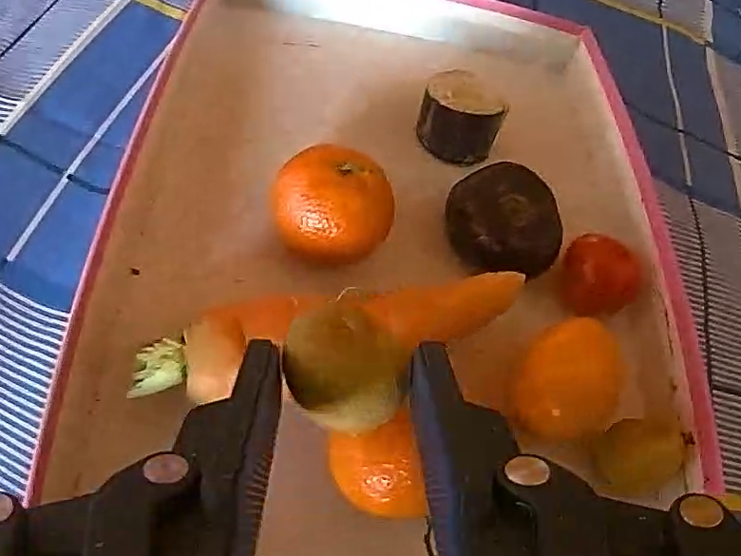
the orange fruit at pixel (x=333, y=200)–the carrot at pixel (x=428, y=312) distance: 0.043 meters.
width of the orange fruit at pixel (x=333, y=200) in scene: 0.037 meters.
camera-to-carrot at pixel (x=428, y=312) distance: 0.164 meters.
